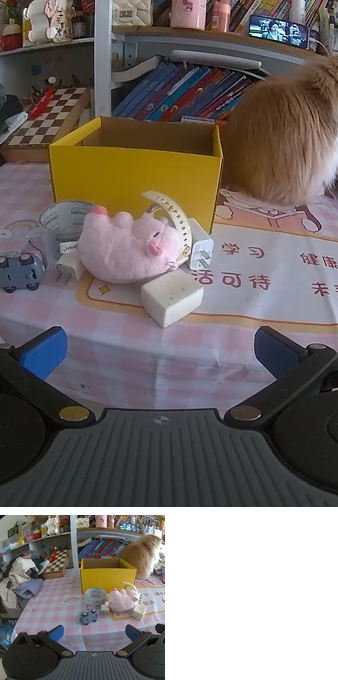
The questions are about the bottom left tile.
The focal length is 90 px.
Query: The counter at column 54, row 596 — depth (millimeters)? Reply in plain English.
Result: The counter at column 54, row 596 is at a depth of 416 mm.
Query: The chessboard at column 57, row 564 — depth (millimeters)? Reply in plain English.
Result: The chessboard at column 57, row 564 is at a depth of 589 mm.
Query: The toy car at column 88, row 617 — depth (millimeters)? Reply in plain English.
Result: The toy car at column 88, row 617 is at a depth of 278 mm.
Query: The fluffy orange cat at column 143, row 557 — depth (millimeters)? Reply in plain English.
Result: The fluffy orange cat at column 143, row 557 is at a depth of 498 mm.
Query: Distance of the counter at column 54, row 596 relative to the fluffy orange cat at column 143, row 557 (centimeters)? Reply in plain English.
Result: The actual distance between the fluffy orange cat at column 143, row 557 and the counter at column 54, row 596 is close to 57 cm.
